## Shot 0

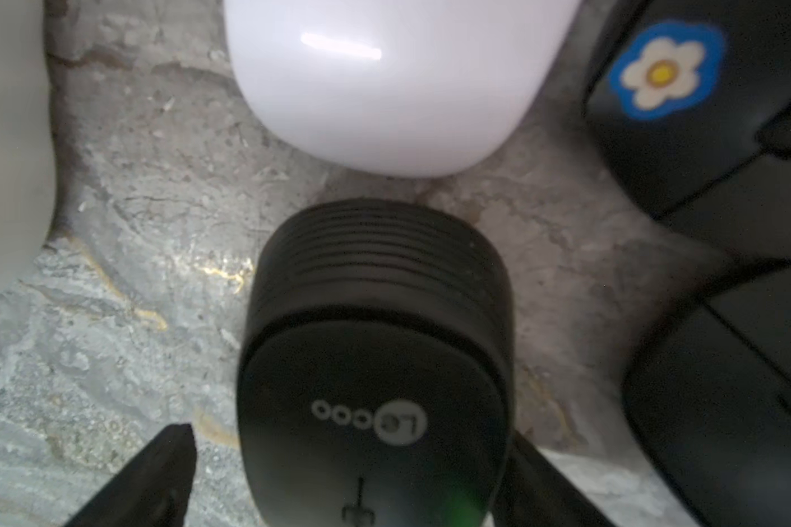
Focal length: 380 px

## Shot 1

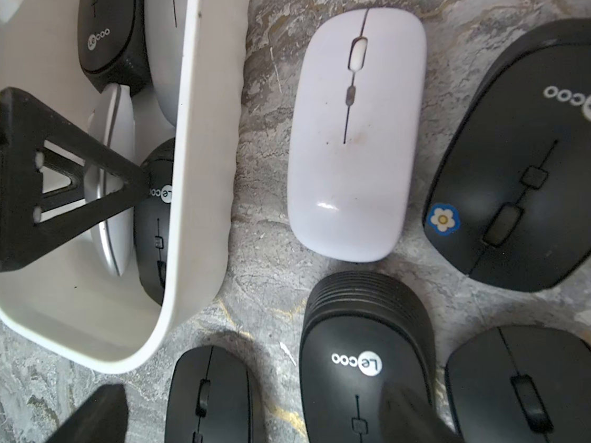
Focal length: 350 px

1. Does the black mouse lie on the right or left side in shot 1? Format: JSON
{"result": "right"}
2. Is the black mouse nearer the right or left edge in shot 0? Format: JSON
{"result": "right"}
